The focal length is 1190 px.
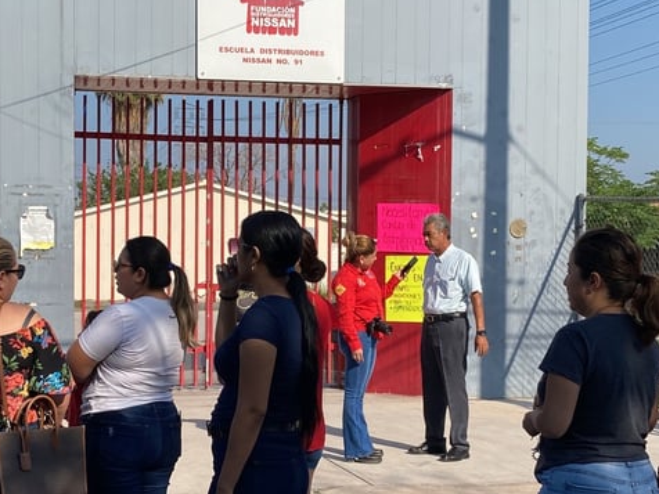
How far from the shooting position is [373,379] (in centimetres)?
1244

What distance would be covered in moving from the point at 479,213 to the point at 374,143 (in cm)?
133

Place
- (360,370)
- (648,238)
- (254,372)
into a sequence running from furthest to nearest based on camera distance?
(648,238), (360,370), (254,372)

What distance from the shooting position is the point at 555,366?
3.61 m

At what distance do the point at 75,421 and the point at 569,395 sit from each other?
213 centimetres

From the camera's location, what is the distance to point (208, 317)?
11.5 m

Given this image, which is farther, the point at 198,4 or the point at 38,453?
the point at 198,4

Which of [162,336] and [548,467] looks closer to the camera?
[548,467]

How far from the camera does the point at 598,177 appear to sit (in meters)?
35.5

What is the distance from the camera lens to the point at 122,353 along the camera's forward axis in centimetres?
442

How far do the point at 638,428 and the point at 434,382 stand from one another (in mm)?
5410

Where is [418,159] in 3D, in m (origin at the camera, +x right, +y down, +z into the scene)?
(0.91, -0.89, 12.25)

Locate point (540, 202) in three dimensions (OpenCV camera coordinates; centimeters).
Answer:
(216, -45, 1240)

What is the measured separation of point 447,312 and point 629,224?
74.4 ft

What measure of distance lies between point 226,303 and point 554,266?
8142mm

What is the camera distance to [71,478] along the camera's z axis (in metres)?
4.22

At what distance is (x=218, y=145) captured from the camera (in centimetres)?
1217

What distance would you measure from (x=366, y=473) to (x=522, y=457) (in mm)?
1470

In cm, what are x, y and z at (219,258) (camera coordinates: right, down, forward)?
(-126, 13, 1360)

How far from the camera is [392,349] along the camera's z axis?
12285 millimetres

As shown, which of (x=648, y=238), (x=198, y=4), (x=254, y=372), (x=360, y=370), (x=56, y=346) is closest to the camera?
(x=254, y=372)

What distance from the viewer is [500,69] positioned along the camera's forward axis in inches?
483
